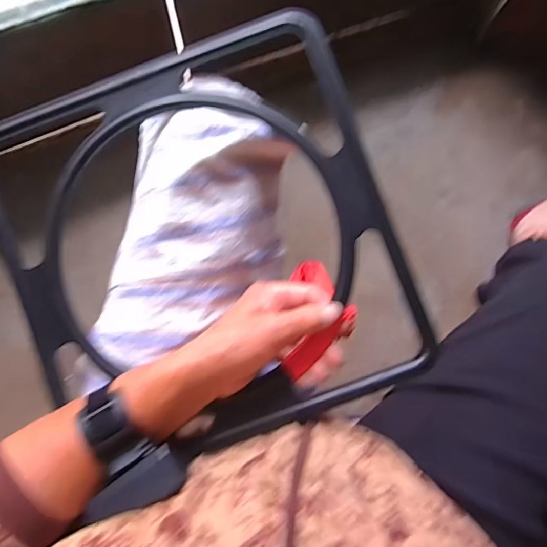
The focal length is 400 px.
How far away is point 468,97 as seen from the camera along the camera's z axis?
0.977 meters

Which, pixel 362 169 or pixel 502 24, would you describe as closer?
pixel 362 169

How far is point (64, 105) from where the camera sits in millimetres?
344

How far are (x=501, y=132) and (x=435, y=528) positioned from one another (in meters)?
0.924

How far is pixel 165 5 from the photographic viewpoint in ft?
2.294

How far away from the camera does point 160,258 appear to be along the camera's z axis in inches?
13.26

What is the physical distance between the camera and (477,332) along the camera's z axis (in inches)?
18.20

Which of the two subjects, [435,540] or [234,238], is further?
[234,238]

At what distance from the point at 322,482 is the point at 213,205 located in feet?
0.756

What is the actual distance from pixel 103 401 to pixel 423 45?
3.707 ft

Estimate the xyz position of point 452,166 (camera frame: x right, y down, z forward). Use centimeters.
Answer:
(37.9, -22.8, 86.5)

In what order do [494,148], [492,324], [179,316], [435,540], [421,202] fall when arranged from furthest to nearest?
[494,148]
[421,202]
[492,324]
[179,316]
[435,540]

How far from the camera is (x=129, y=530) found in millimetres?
220

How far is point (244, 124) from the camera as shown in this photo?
0.341m

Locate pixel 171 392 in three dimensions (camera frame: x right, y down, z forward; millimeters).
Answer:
(-76, 88, 299)

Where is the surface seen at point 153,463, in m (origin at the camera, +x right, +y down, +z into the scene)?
(-0.084, 0.132, 0.281)

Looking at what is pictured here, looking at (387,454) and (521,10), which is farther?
(521,10)

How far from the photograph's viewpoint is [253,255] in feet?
1.228

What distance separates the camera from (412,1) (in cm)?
102.7

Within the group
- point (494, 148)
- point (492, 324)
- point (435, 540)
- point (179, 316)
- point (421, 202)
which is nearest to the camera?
point (435, 540)

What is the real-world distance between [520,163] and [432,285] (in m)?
0.339

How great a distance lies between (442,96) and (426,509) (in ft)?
3.064

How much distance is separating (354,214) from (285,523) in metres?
0.231
